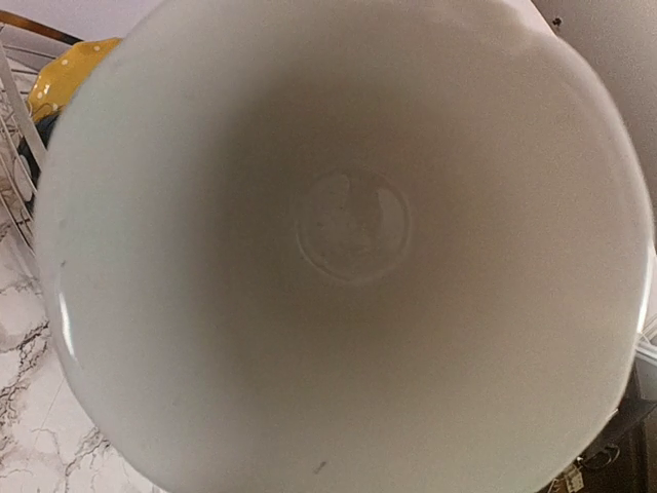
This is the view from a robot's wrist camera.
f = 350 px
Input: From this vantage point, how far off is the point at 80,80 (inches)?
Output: 11.0
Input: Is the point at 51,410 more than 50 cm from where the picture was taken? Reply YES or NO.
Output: NO
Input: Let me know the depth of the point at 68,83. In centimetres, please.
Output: 27.3
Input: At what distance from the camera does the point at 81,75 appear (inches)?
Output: 10.9
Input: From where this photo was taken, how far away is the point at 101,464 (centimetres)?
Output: 21.4
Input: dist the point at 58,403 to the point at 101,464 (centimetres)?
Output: 6.5
